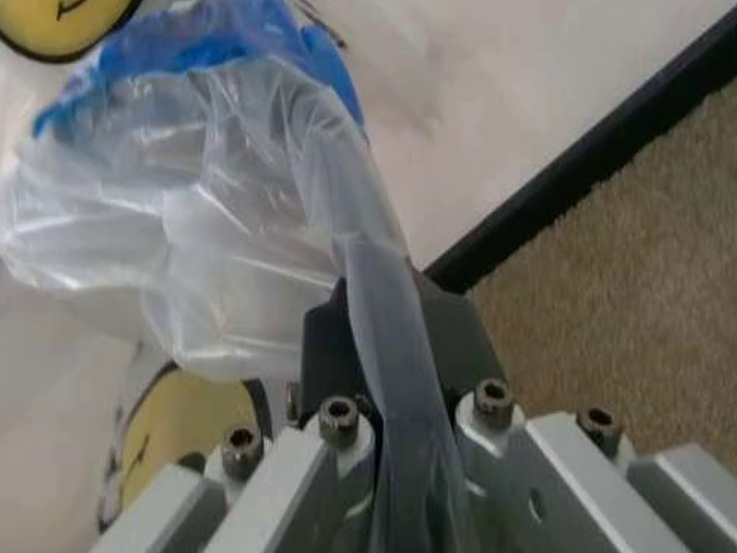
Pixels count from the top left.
Of the point at (143, 82) and the point at (349, 21), the one sitting further away is the point at (349, 21).
The depth of the point at (730, 151) exceeds that of the point at (206, 528) by 13.2 inches.
The point at (97, 252) sits 6.4 inches from the camera.
Comparing the point at (657, 113) and the point at (402, 500), the more distant object is the point at (657, 113).
